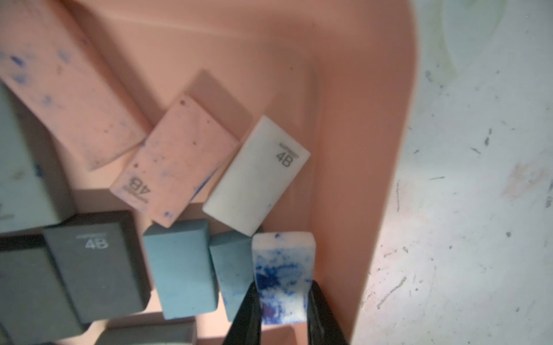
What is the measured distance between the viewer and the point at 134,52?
0.070 metres

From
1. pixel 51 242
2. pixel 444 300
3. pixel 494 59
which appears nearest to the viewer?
pixel 51 242

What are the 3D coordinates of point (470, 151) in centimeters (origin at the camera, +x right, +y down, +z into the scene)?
(11.0, -1.4, 11.1)

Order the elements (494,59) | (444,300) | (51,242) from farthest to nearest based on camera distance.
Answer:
(444,300)
(494,59)
(51,242)

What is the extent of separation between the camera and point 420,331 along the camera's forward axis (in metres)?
0.155

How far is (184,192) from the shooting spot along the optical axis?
0.259 ft

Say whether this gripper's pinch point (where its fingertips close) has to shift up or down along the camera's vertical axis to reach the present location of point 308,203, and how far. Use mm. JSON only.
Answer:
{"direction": "up", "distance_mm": 38}

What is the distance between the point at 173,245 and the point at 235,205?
0.032 m

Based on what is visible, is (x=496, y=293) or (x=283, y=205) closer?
(x=283, y=205)

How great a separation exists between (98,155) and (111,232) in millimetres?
28

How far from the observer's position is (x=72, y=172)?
0.253 feet

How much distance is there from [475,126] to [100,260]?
0.624 feet

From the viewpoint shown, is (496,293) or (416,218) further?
(496,293)

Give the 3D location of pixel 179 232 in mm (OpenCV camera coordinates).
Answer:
(-42, 22, 83)

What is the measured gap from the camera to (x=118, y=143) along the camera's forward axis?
0.071m

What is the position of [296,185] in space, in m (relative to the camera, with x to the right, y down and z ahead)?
(0.009, 0.004, 0.096)

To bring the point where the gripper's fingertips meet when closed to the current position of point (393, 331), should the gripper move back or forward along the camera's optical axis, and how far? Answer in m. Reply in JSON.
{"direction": "forward", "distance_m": 0.053}

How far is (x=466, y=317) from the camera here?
6.32 inches

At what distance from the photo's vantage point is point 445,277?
0.140m

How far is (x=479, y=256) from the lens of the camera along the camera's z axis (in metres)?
0.140

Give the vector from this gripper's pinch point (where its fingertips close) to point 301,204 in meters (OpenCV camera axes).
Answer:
(0.011, -0.038, 0.004)

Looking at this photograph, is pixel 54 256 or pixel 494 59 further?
pixel 494 59

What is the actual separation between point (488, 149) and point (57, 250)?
0.213 m

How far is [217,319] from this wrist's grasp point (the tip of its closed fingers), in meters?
0.049

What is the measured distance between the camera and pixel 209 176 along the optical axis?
8.0 centimetres

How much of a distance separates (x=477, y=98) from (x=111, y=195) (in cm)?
18.2

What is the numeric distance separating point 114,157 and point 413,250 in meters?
0.167
